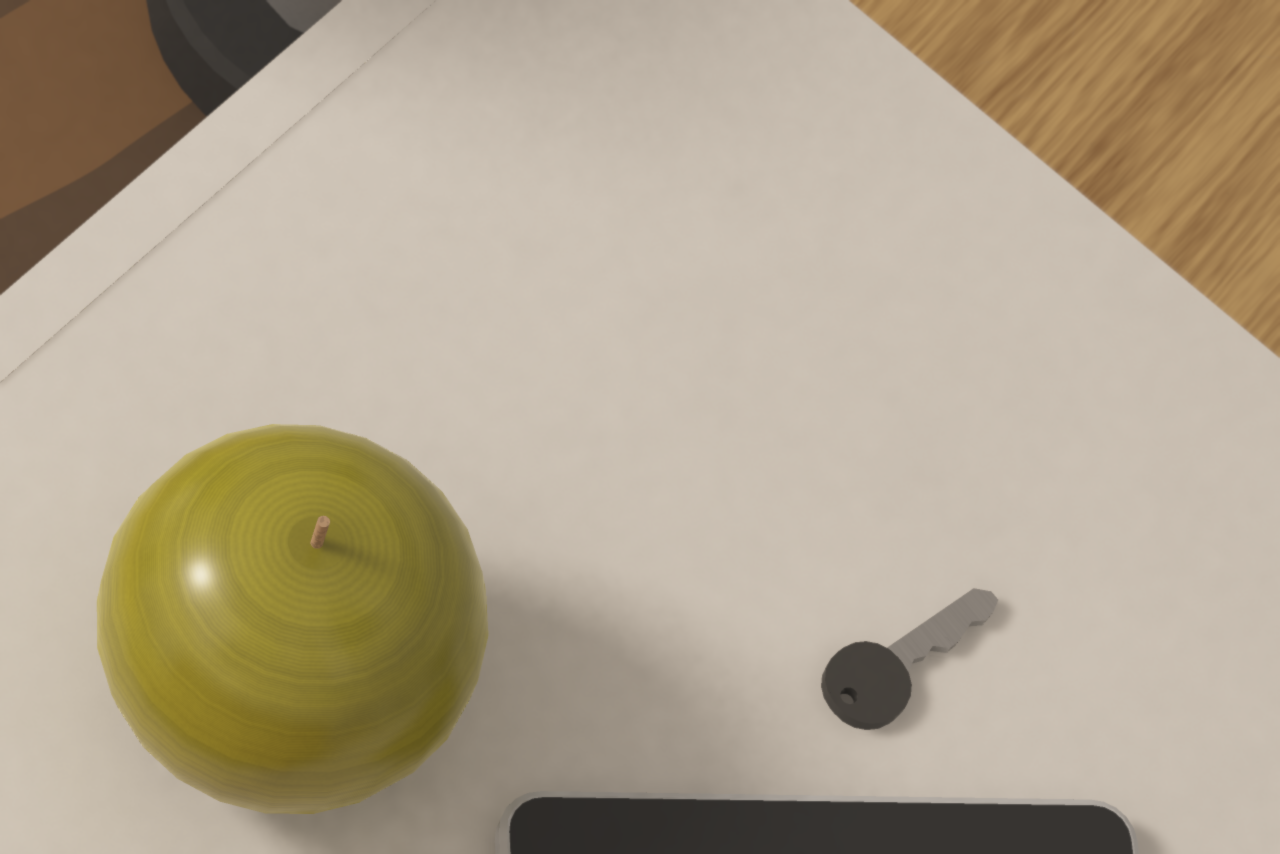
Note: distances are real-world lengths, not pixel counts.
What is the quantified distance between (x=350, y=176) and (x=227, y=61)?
13.21 inches

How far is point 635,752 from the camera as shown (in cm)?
89.0

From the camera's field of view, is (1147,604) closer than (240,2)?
Yes

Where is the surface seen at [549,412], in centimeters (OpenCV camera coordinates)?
(-2.1, -0.3, 92.4)

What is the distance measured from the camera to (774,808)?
88.2cm

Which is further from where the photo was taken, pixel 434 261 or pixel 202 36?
pixel 202 36

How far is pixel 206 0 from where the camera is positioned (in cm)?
127.4

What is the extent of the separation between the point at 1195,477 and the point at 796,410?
0.10 metres

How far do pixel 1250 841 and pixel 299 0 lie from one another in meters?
0.48

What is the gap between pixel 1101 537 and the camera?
93.8 cm

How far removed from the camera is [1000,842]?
0.89m

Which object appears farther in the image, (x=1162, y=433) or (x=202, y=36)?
(x=202, y=36)

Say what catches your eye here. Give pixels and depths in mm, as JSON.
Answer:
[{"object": "key", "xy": [890, 666], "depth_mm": 908}]

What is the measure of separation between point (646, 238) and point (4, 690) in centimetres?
18.9

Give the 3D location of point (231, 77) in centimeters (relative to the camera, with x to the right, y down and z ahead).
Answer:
(-12.7, -10.9, 126.6)

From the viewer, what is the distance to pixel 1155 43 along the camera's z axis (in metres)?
2.35

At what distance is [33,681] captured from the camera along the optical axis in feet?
2.85

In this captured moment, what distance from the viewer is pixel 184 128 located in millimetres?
1292
